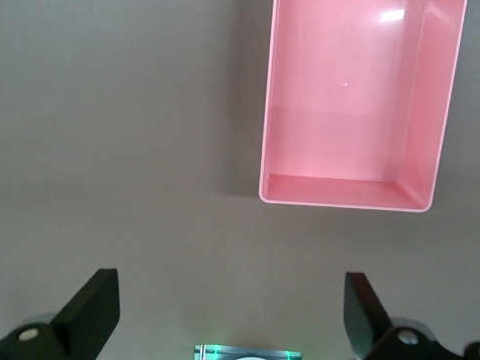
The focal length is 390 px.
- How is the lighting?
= Somewhat dim, with soft shadows.
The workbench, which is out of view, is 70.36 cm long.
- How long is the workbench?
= 70.36 cm
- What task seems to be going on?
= Possibly picking up or placing an object.
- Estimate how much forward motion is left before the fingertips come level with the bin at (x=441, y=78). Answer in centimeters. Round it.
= 35
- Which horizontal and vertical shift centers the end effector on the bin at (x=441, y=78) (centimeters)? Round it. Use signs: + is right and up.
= +25, +10
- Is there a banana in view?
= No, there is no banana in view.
